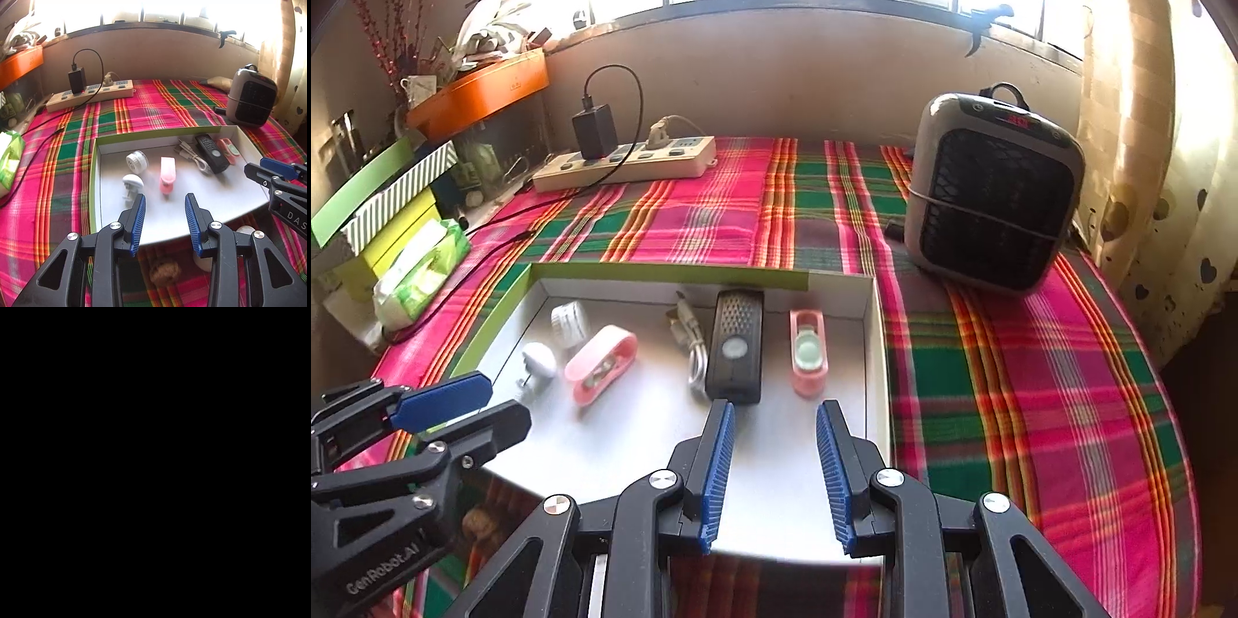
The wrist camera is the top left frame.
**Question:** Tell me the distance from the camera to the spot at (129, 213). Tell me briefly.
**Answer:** The camera is 9.2 centimeters from the spot at (129, 213).

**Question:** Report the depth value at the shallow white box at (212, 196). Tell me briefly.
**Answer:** Its depth is about 17.4 centimeters.

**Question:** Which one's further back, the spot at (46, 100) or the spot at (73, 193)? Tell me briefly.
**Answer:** The spot at (46, 100) is deeper.

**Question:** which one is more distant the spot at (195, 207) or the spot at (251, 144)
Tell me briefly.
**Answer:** The spot at (251, 144) is more distant.

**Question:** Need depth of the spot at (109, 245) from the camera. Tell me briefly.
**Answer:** About 6.1 centimeters from the camera.

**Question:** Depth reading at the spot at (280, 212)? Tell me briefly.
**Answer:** About 6.9 centimeters from the camera.

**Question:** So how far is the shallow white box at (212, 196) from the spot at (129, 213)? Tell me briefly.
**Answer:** It's about 12.5 centimeters.

